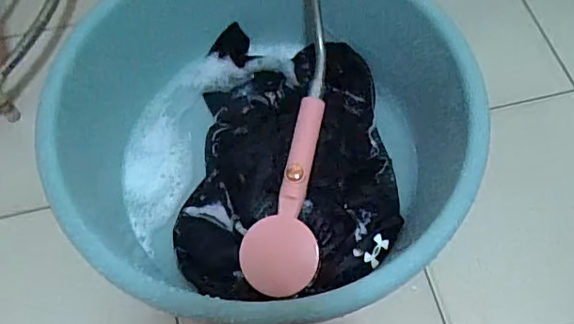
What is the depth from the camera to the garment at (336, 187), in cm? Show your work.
Opposite edges: (235, 22), (235, 299)
True size across the line of sight ≈ 34.0 cm
Size in the image = 299 − 22 = 277 px
Focal length ≈ 530 px
Distance = focal length × true size ÷ size in the image = 530 × 34.0 ÷ 277 = 65.1 cm
